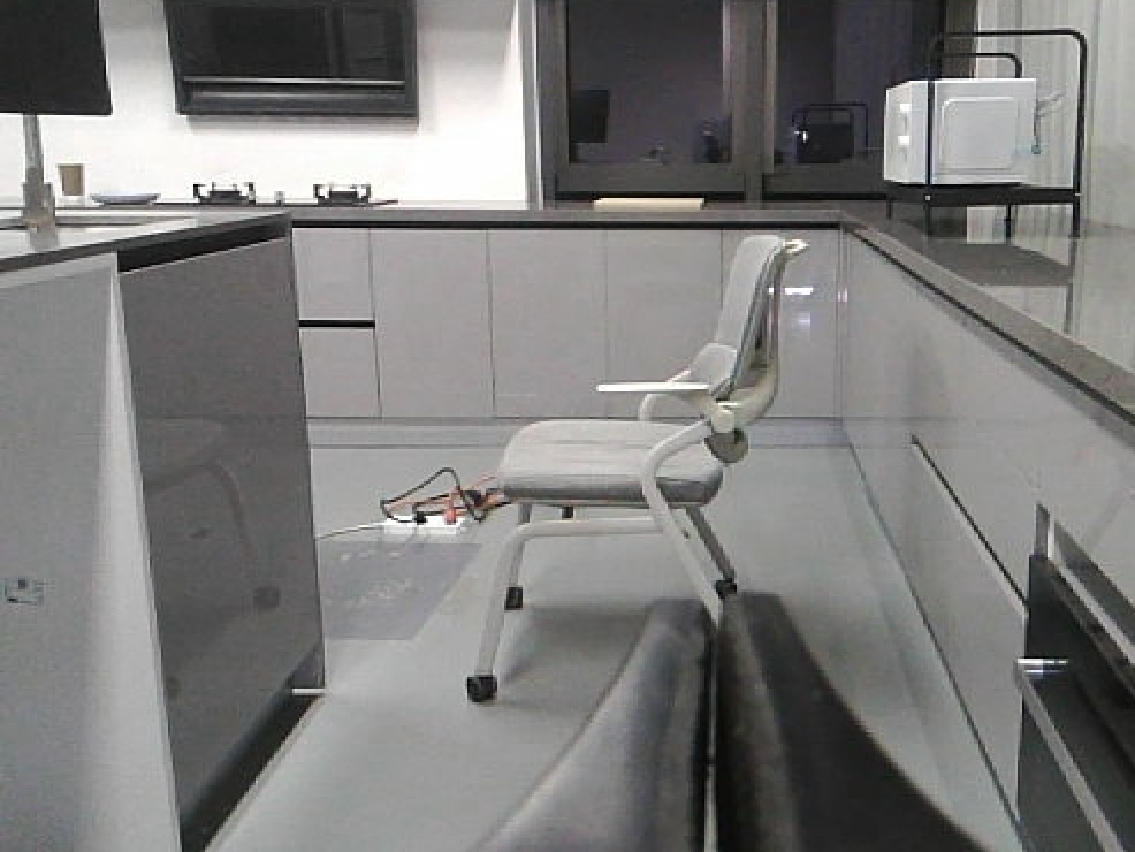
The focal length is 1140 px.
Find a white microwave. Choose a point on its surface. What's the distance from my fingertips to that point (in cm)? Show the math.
Where the fingertips would meet: at (713, 680), depth ≈ 12.0 cm
White microwave: at (974, 116), depth ≈ 271.0 cm
Ahead = object depth - fingertip depth = 271.0 - 12.0 = 259.0 cm
Right of the fingertips ≈ 62.5 cm
Down from the fingertips ≈ -69.3 cm
Distance = sqrt(ahead^2 + right^2 + down^2) = sqrt(259.0^2 + 62.5^2 + (-69.3)^2) = 275.3 cm
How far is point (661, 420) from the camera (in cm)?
265.8
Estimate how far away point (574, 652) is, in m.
2.42
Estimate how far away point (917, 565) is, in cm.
241.8
